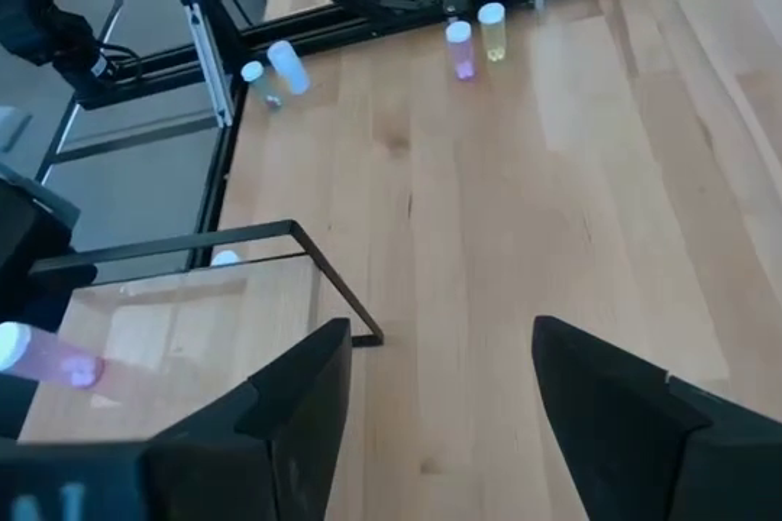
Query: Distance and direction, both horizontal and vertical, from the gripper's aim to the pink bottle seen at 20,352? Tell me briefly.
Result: Needs 22.6 centimeters left and 8.5 centimeters down to point at the pink bottle seen at 20,352.
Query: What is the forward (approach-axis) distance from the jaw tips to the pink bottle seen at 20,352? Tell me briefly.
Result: Around 12.4 centimeters forward.
